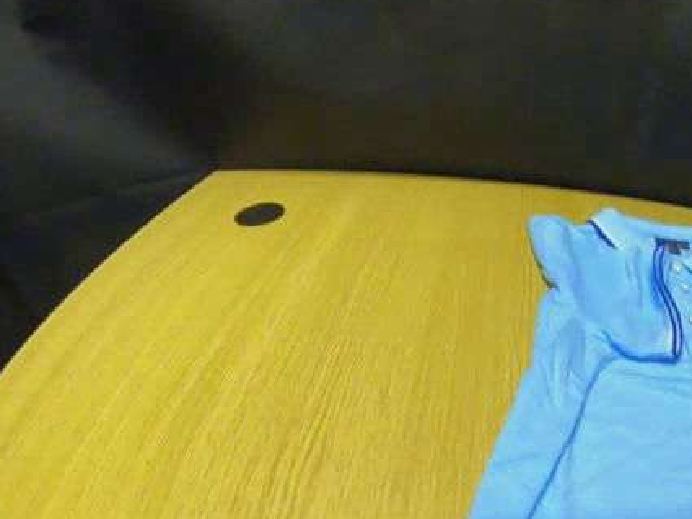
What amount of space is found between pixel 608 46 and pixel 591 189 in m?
0.202

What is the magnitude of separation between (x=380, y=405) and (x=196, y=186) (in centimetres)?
49.4

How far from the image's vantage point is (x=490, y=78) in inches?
20.70

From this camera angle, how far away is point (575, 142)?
0.540 m

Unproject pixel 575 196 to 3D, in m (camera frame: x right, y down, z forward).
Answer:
(0.261, -0.093, 0.568)

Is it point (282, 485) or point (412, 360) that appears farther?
point (412, 360)

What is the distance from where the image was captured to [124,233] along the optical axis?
710mm

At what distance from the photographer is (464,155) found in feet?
1.946

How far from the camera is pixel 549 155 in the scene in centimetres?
56.1

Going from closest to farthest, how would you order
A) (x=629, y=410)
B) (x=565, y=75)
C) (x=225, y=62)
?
(x=629, y=410)
(x=565, y=75)
(x=225, y=62)

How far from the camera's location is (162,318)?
0.423m

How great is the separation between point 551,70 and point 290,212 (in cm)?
32.3

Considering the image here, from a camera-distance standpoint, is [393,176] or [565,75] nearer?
[565,75]

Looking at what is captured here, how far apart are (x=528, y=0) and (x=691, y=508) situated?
52.9 cm

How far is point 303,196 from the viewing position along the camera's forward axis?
0.607 meters

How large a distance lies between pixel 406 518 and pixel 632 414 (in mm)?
152

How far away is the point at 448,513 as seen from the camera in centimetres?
23.0

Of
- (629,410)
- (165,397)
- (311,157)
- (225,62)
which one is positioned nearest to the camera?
(629,410)

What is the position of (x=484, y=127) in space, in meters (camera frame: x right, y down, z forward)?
(0.144, -0.174, 0.564)

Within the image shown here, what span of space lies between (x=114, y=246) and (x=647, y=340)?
0.689 metres

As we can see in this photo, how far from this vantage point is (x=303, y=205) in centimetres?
58.3

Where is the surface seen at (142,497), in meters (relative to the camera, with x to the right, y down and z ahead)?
(-0.133, 0.143, 0.264)
